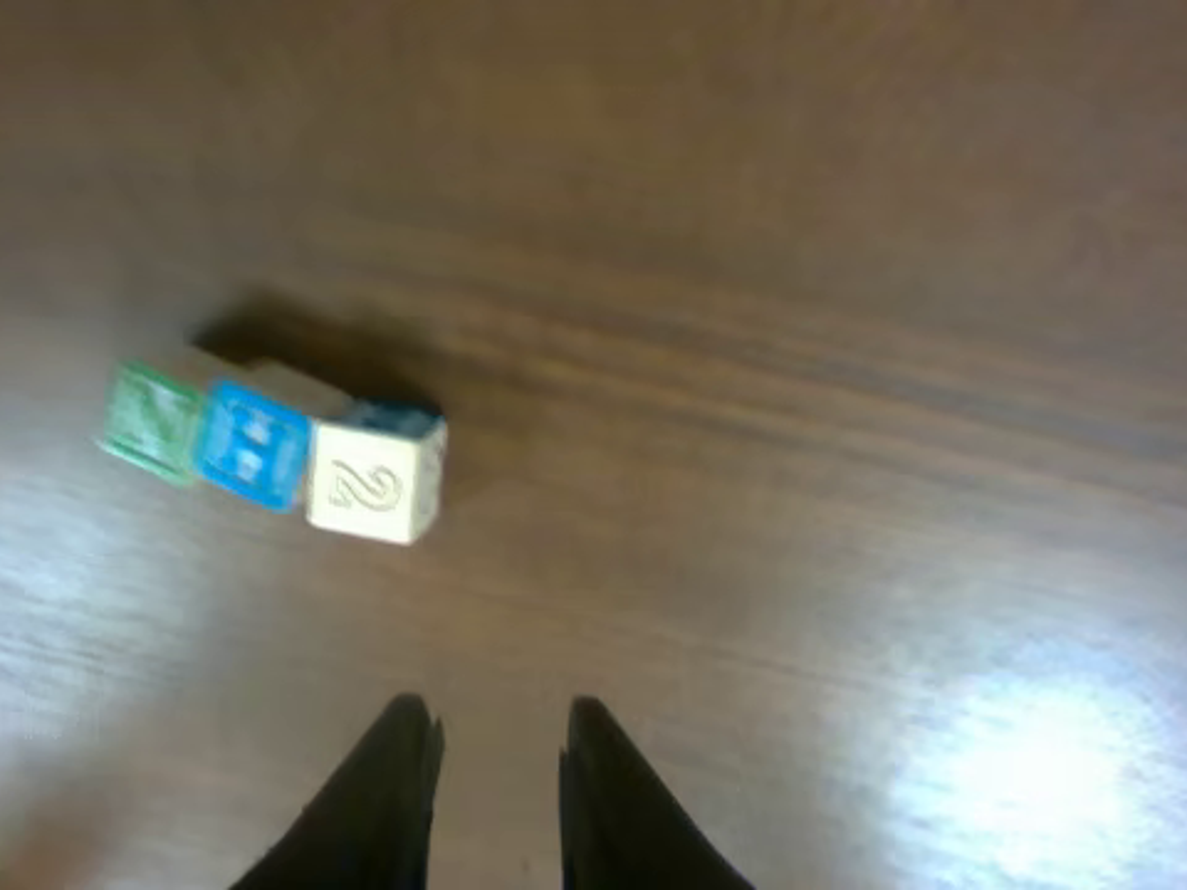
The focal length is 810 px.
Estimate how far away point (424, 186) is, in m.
0.221
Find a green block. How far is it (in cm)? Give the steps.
Pixel: (157, 406)
Edge pixels: (112, 402), (195, 441)
Span in pixels = sqrt((195 - 112)^2 + (441 - 402)^2) = 92 px
True span: about 2.7 cm
Depth = focal length * true span / span in pixels = 810 * 2.7 / 92 = 23.8 cm
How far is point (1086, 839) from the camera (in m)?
0.231
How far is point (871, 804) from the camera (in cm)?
24.3
